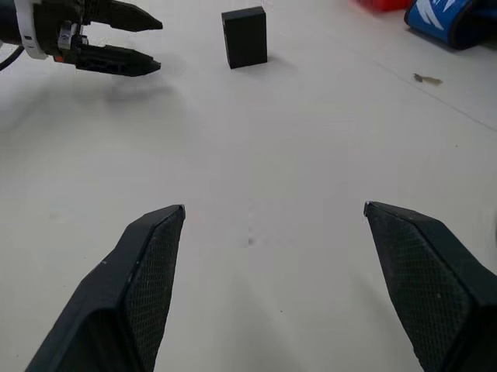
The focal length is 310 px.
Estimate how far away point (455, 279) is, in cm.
6.0
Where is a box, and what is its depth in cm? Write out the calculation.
Pixel: (245, 37)
Edges: (224, 40), (266, 34)
Span in the image = sqrt((266 - 224)^2 + (40 - 34)^2) = 42 px
True span: about 4.5 cm
Distance = focal length * true span / span in the image = 310 * 4.5 / 42 = 33.2 cm
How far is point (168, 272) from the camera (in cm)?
8.2
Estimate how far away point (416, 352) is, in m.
0.073
